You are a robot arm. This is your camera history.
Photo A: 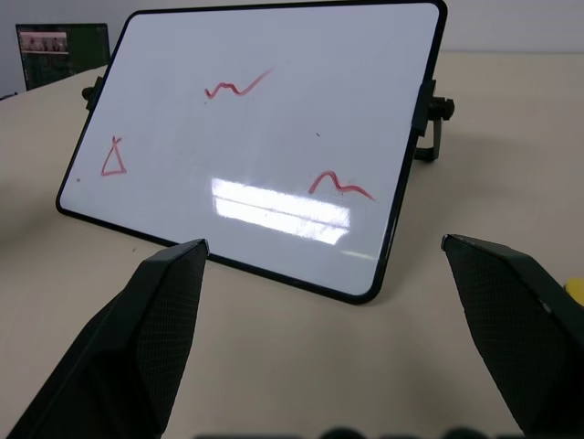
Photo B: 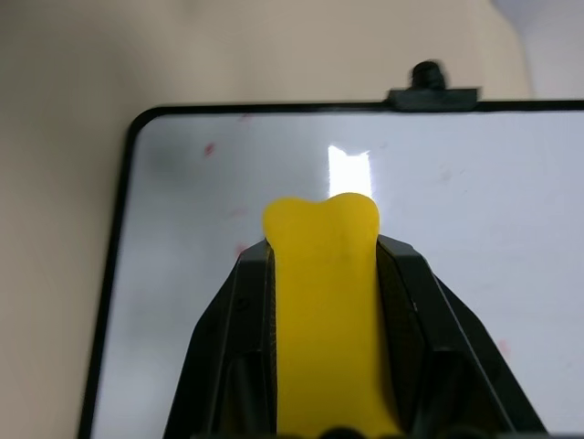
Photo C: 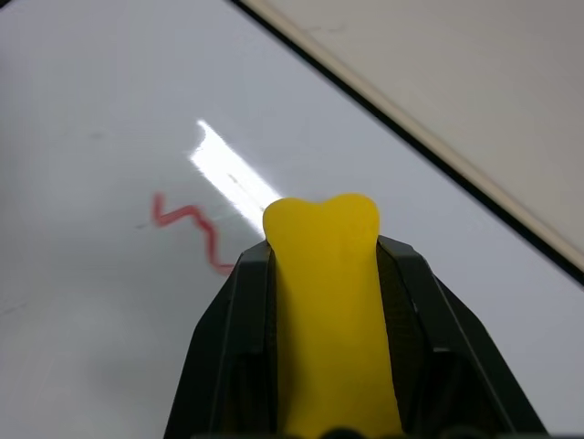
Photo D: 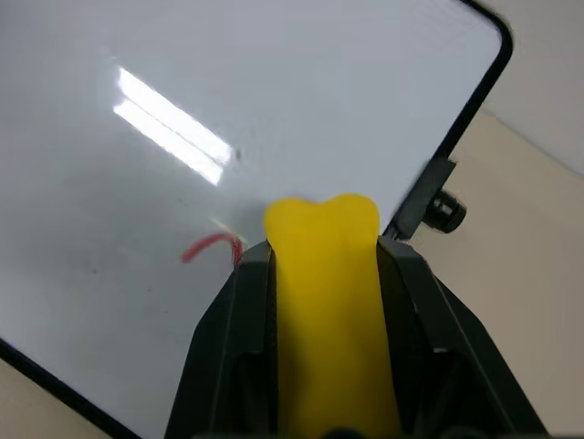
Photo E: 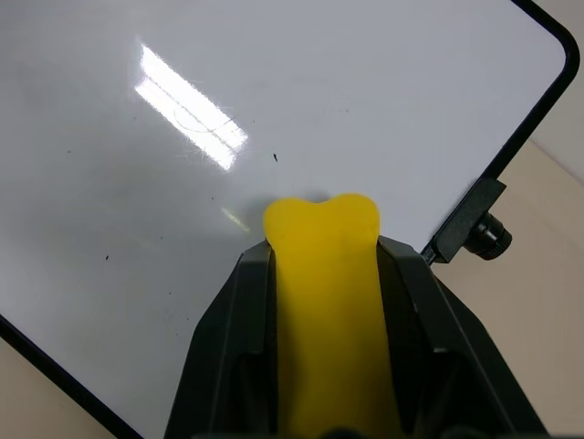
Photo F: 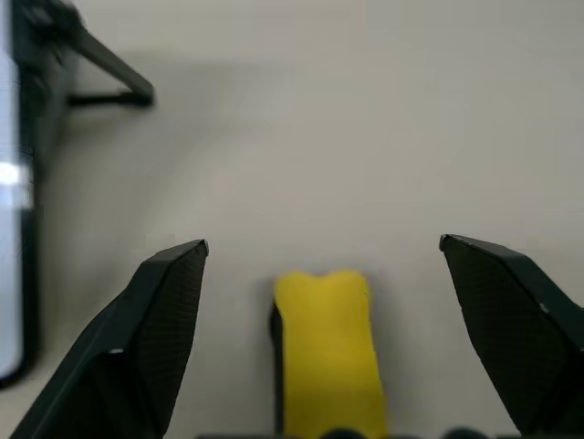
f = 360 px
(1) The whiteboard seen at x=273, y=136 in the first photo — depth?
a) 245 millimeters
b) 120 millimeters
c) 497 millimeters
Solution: a
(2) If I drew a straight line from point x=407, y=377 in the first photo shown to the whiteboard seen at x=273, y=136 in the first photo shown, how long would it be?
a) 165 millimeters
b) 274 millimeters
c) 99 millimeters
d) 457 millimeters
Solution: a
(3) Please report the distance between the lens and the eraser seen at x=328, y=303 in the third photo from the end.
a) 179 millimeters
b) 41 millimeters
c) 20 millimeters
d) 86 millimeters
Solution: d
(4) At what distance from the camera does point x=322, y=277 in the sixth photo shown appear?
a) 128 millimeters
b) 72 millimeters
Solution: a
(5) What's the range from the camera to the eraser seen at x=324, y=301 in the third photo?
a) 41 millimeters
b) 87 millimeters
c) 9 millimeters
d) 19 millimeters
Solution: b
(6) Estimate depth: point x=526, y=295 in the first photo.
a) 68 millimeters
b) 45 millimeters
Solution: a
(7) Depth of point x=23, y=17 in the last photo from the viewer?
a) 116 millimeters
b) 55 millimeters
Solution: a
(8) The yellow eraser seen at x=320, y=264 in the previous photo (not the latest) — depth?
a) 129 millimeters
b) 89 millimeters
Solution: b
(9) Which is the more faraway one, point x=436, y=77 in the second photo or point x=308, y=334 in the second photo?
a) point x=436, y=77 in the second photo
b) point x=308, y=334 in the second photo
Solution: a
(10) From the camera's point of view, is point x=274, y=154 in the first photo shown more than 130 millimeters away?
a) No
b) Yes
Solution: b
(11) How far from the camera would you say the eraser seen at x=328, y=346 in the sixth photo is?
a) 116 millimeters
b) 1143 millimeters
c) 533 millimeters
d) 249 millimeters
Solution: a
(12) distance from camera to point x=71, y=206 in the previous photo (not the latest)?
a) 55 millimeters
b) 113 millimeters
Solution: b
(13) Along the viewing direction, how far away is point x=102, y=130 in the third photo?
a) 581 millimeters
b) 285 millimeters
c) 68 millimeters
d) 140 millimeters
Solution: d
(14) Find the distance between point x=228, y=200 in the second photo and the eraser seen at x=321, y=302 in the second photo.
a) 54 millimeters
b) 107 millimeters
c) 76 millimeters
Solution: a
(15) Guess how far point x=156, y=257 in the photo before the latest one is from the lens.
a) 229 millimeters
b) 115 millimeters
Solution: b
